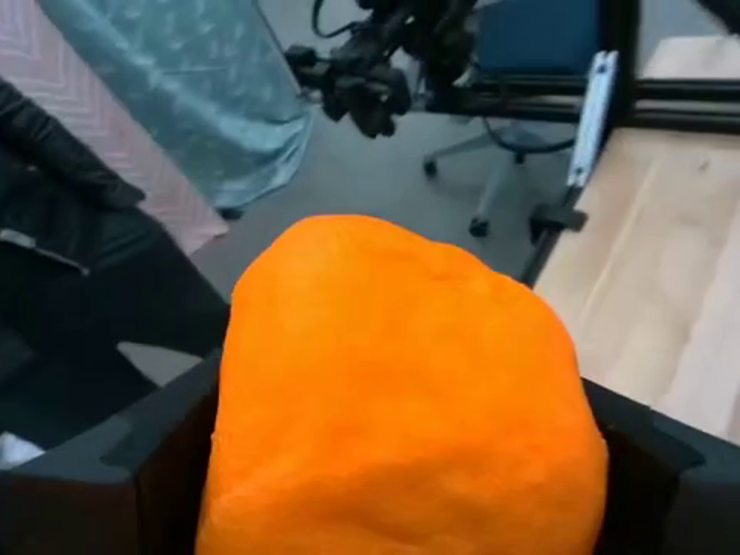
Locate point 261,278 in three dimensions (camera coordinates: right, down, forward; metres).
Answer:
(-0.017, 0.000, 0.076)

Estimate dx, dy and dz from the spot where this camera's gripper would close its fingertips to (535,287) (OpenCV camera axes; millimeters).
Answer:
(176, -8, 449)

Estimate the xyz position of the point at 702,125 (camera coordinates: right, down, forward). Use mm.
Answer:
(381, -175, 607)

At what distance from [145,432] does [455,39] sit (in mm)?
731

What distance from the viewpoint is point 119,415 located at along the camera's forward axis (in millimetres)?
70

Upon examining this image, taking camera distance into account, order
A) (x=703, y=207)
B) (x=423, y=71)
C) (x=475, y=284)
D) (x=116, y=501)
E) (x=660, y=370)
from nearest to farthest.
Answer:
(x=116, y=501)
(x=475, y=284)
(x=660, y=370)
(x=703, y=207)
(x=423, y=71)

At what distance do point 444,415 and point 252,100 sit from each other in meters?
2.378

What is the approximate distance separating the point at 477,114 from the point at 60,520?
80.4 cm

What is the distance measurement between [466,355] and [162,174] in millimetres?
1990

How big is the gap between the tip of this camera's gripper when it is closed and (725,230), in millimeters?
551

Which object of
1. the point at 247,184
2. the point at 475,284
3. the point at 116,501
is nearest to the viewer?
the point at 116,501

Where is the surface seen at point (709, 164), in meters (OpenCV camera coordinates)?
(0.373, -0.125, 0.581)

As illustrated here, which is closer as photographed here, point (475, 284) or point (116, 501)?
point (116, 501)

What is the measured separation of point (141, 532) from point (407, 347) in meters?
0.040

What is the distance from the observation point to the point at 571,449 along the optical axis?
0.217ft

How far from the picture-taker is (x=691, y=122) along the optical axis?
612 millimetres

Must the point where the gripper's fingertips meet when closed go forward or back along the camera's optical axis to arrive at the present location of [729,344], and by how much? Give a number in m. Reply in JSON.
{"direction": "forward", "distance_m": 0.354}

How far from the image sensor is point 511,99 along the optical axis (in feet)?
2.442

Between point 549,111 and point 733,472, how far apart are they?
0.722m

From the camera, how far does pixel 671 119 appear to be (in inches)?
24.45

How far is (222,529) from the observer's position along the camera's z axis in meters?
0.059

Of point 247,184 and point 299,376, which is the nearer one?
point 299,376

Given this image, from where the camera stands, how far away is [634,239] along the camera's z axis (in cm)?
55.5

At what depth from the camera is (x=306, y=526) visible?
0.059m

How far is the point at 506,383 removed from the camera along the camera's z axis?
0.226ft

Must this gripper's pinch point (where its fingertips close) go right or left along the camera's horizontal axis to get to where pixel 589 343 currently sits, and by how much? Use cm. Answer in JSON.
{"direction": "right", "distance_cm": 21.0}

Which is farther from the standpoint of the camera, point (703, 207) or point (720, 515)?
point (703, 207)
